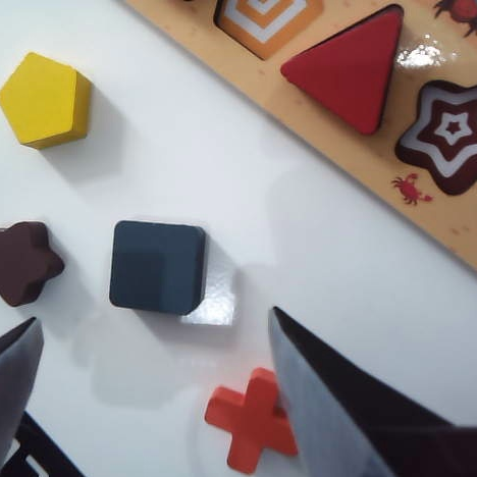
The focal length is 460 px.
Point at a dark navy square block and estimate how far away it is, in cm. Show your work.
Pixel: (158, 259)
Opposite edges: (112, 264), (203, 271)
Size in pixels = √((203 - 112)² + (271 - 264)²) = 91 px
Real size ≈ 3.2 cm
Distance = focal length × real size / size in pixels = 460 × 3.2 / 91 = 16.2 cm
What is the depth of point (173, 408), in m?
0.174
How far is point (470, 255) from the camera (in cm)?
14.2
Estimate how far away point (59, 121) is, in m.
0.169
